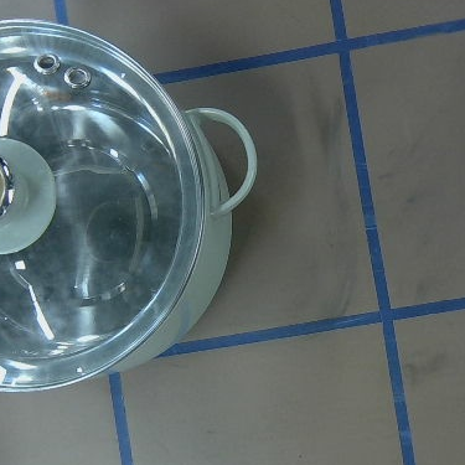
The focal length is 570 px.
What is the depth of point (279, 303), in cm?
49.8
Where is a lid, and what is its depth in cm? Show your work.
Location: (42, 191)
Opposite edges: (42, 22), (42, 387)
Apparent size = 387 - 22 = 365 px
Actual size ≈ 23.7 cm
Depth = focal length × actual size / apparent size = 570 × 23.7 / 365 = 37.0 cm
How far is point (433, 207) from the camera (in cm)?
49.3
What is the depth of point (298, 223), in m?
0.498
